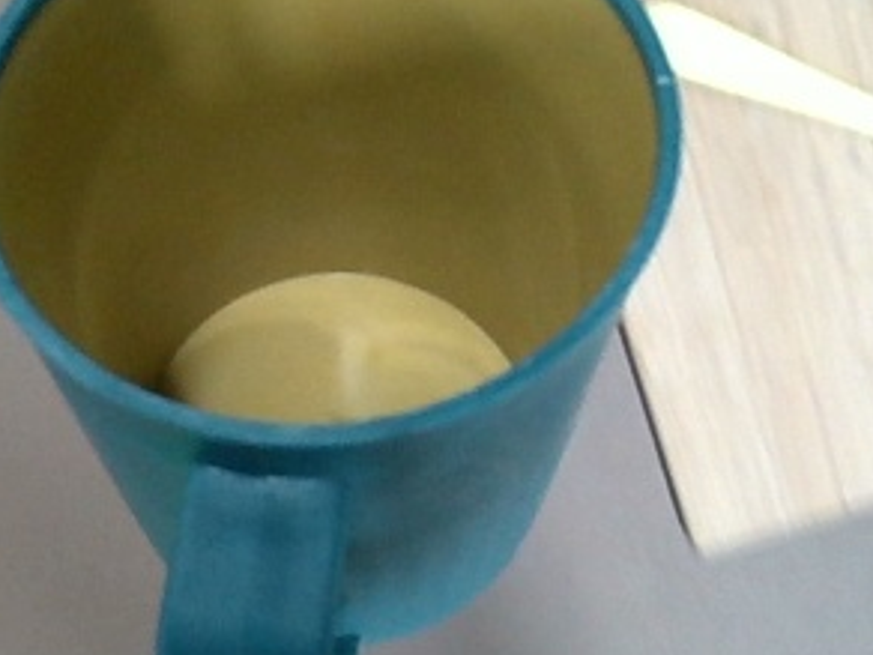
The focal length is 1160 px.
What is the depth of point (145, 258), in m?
0.187
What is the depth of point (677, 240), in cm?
45.6
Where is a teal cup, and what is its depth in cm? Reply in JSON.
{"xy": [321, 130], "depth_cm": 18.0}
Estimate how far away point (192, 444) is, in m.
0.113
